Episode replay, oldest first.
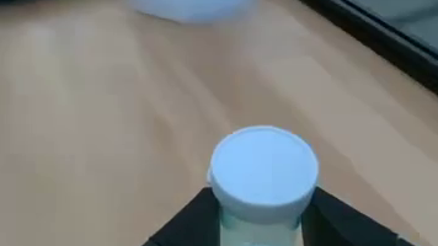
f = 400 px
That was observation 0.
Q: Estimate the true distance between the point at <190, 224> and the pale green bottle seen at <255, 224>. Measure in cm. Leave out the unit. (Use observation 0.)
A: 2.1
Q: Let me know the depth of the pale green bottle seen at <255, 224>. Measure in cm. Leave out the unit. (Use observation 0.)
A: 9.4
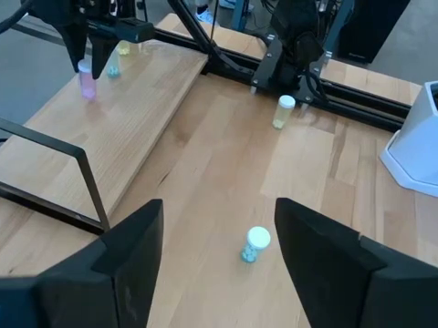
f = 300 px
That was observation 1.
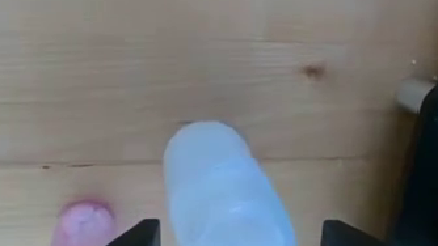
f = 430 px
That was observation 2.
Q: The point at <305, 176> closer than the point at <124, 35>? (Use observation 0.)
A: yes
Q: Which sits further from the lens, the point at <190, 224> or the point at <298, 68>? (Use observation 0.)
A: point at <298, 68>
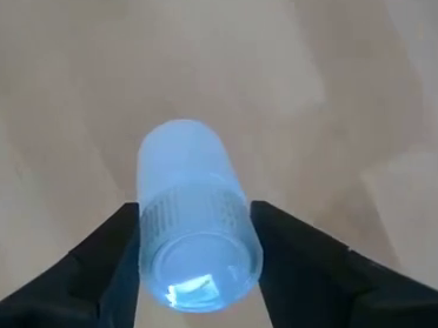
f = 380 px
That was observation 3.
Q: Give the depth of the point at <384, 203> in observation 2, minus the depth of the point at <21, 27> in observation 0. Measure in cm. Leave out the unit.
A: -19.8
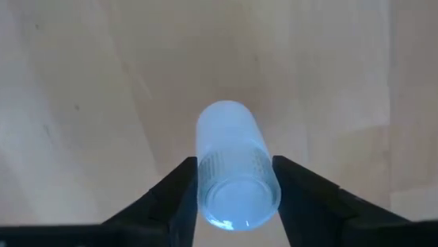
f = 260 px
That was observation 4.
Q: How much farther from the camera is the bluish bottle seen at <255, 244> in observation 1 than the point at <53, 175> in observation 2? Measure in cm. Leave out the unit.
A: 19.2
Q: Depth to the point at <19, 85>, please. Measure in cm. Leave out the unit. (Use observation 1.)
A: 174.6
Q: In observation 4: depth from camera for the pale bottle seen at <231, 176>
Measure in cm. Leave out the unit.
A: 9.0
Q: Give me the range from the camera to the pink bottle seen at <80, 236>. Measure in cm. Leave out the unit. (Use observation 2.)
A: 16.8
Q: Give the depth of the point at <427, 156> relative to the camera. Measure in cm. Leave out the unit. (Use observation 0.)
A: 24.1
